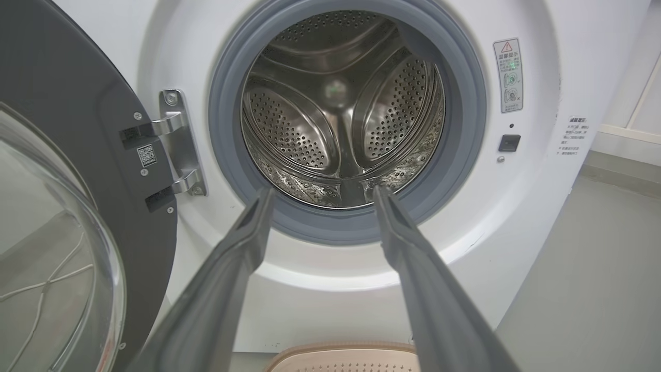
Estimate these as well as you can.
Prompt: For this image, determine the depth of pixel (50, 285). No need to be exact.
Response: It's 21 centimeters away.

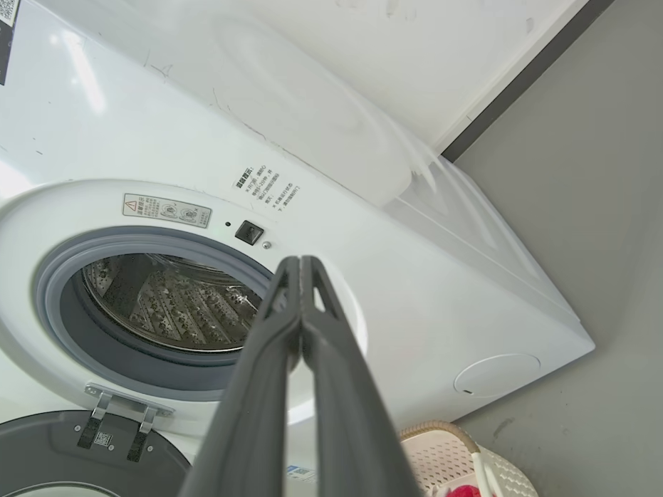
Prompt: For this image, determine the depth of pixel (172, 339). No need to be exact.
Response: It's 61 centimeters away.

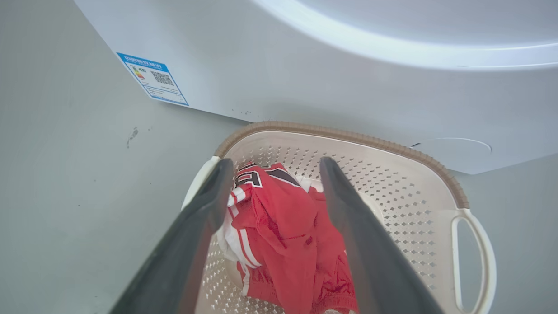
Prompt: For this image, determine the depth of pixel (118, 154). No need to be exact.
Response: It's 40 centimeters away.

